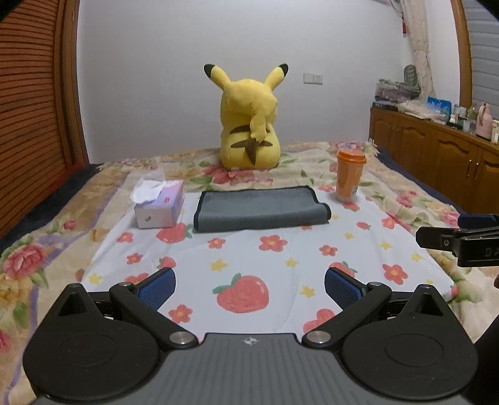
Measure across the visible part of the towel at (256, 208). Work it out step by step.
True span ~ 30.4 cm
Endpoints: (195, 212), (328, 205)
Span in the image = sqrt((328 - 195)**2 + (212 - 205)**2) = 133 px
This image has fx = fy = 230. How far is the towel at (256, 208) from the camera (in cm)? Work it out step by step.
Distance = focal length * true span / span in the image = 230 * 30.4 / 133 = 52.6 cm
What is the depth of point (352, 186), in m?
0.580
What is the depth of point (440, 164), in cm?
111.6
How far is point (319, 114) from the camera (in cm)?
180.4
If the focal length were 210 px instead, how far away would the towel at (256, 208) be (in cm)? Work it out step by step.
Distance = focal length * true span / span in the image = 210 * 30.4 / 133 = 48.0 cm
